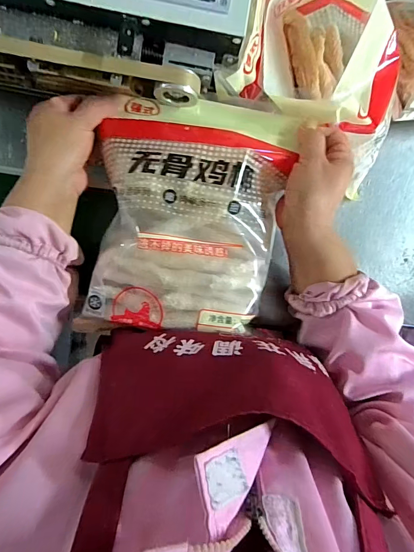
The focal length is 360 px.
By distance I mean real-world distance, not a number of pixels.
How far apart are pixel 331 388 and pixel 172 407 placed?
0.156 metres

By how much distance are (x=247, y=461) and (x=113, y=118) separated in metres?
0.366

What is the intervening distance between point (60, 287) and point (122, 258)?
0.248 feet

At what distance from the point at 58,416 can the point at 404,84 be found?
0.639 metres

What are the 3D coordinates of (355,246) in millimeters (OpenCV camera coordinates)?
(264, -53, 631)

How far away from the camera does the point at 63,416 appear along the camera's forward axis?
0.274 m

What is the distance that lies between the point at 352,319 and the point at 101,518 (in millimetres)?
278

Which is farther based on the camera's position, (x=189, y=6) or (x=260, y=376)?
(x=189, y=6)

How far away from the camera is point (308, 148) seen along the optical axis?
1.223ft

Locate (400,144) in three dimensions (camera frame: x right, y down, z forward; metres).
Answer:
(0.349, -0.237, 0.640)

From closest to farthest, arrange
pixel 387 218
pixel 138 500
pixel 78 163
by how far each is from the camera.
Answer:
pixel 138 500, pixel 78 163, pixel 387 218

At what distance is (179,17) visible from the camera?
0.338 meters

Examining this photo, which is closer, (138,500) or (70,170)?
(138,500)

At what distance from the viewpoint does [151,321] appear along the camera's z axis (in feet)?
1.215

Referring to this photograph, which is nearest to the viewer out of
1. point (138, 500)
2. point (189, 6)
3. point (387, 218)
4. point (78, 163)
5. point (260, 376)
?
point (138, 500)

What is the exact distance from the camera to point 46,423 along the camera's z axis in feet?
0.864

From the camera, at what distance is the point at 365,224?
0.630 meters

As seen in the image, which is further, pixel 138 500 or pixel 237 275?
pixel 237 275

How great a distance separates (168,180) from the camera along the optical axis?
1.189ft

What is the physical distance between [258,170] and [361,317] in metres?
0.188

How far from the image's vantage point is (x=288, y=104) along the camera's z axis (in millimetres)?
406

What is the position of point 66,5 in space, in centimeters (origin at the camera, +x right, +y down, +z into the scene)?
(-13.2, -25.3, 33.3)

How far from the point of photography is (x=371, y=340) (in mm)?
353
